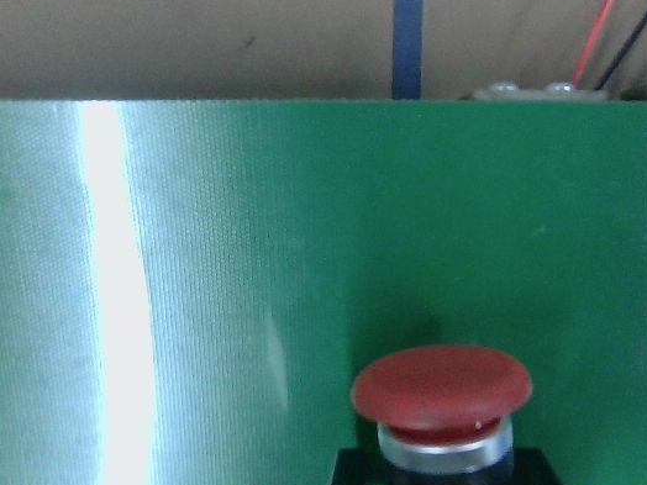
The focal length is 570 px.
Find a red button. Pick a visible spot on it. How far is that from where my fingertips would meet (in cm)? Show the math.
Where the fingertips would meet: pixel (439, 483), depth: about 16.0 cm
Red button: pixel (440, 393), depth: about 12.5 cm
Forward = object depth - fingertip depth = 12.5 - 16.0 = -3.5 cm
Right of the fingertips: about -0.3 cm
Down from the fingertips: about -3.2 cm
Distance = sqrt(forward^2 + right^2 + down^2) = sqrt((-3.5)^2 + (-0.3)^2 + (-3.2)^2) = 4.8 cm
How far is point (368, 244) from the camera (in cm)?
14.9
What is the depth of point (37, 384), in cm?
15.5
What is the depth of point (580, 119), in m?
0.142
